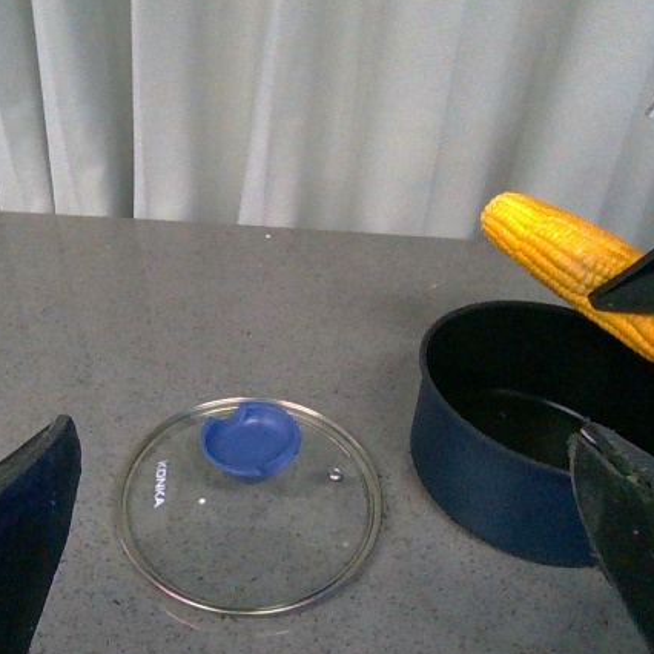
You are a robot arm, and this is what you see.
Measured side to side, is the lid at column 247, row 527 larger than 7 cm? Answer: yes
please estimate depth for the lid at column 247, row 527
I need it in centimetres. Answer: about 37.1 cm
